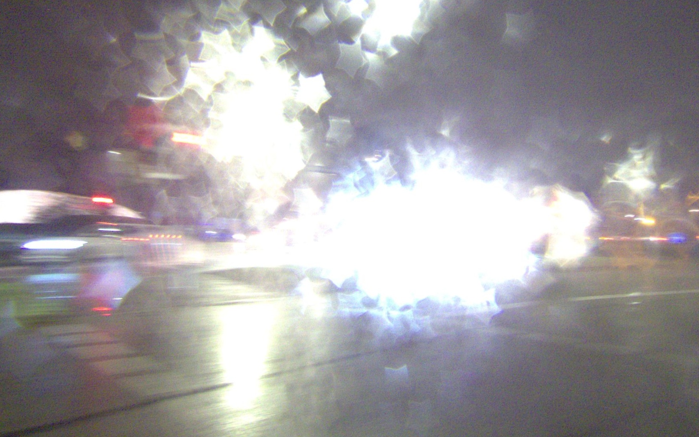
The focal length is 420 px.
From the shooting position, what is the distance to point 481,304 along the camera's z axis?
750cm

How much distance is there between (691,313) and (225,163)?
214ft

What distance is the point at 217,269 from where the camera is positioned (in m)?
11.9

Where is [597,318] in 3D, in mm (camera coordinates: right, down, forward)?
(3851, 1504, 6600)

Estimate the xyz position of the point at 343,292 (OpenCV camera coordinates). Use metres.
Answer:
(-0.13, 1.49, 8.83)

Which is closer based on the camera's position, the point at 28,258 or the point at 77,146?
the point at 28,258

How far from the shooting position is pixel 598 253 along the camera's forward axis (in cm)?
1769

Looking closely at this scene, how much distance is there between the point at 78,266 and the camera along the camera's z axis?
14.4 metres

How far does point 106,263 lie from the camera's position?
15.0m

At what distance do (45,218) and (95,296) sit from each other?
24.3 metres

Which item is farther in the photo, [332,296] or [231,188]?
[231,188]

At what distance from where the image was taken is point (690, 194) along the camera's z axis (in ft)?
79.1

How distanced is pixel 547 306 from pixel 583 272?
22.6ft

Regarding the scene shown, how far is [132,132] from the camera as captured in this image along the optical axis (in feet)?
33.9

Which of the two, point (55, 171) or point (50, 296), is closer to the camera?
point (50, 296)

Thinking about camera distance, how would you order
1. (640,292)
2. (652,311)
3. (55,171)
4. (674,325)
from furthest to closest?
(55,171) > (640,292) > (652,311) > (674,325)

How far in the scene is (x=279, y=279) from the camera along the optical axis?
1003 centimetres

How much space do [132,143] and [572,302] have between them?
34.0 ft

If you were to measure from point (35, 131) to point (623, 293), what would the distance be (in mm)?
77162

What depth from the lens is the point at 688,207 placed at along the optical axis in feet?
79.6

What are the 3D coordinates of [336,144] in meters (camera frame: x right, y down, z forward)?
(-0.39, -2.13, 12.74)

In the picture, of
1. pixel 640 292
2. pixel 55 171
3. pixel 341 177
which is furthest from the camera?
pixel 55 171

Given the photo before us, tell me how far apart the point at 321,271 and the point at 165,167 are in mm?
4517
